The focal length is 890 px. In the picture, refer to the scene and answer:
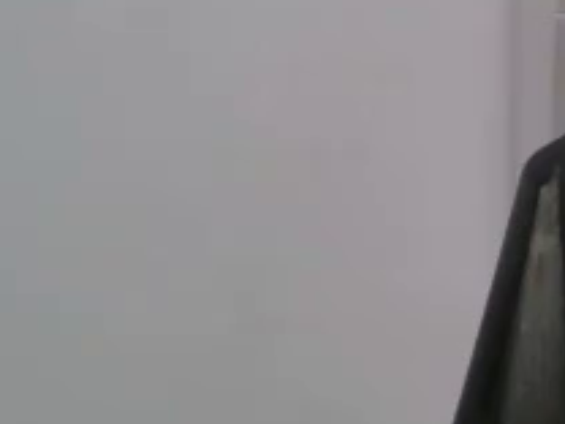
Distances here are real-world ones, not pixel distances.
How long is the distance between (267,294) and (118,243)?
0.349 feet

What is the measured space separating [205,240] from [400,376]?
0.19 meters

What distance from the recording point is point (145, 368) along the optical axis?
0.73 m

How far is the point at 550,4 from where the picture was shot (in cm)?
25.5

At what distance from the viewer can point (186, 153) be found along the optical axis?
602 mm

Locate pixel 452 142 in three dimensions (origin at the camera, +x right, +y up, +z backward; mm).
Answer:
(107, 44, -562)

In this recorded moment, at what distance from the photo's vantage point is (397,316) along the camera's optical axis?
663mm

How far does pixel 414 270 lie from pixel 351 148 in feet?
0.36

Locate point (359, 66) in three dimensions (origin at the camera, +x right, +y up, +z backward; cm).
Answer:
(4.7, 8.7, -54.2)

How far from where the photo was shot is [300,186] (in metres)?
0.60

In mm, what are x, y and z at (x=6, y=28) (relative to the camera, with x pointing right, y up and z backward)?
(-152, 106, -568)

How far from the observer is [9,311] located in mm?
711

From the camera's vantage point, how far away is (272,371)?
2.350ft

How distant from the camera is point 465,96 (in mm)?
540

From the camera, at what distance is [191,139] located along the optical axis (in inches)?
23.44

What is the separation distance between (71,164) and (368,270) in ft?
0.67
